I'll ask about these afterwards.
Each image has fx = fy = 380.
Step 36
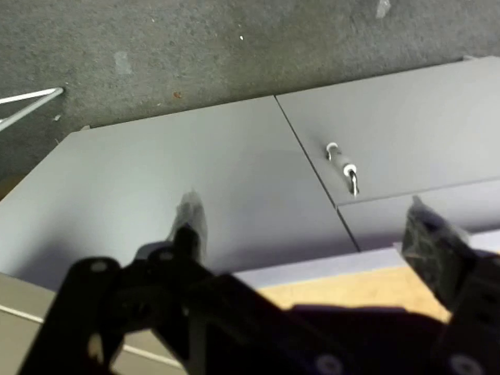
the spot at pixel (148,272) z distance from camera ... 10.9 centimetres.
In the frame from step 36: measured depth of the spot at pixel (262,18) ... 90.9 centimetres.
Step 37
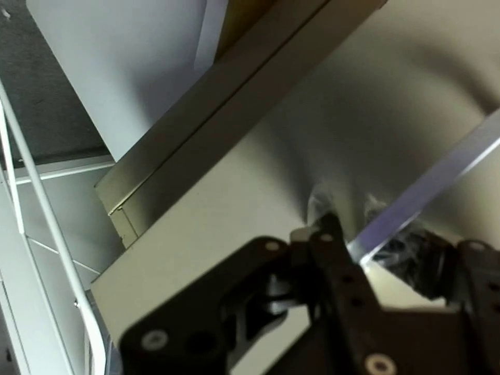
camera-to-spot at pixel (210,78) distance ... 31.0 centimetres.
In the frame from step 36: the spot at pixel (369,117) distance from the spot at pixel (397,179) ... 24.0 centimetres.
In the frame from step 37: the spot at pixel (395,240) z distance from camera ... 13.5 centimetres.
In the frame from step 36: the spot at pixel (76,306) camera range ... 8.9 centimetres.
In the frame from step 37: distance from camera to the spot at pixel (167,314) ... 9.1 centimetres.
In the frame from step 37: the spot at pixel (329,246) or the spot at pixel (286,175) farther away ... The spot at pixel (286,175).
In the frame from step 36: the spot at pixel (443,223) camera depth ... 14.7 centimetres.
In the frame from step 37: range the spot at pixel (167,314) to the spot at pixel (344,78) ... 15.1 centimetres.
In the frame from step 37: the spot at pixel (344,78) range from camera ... 19.4 centimetres.
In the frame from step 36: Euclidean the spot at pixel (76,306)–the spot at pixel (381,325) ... 7.3 centimetres.
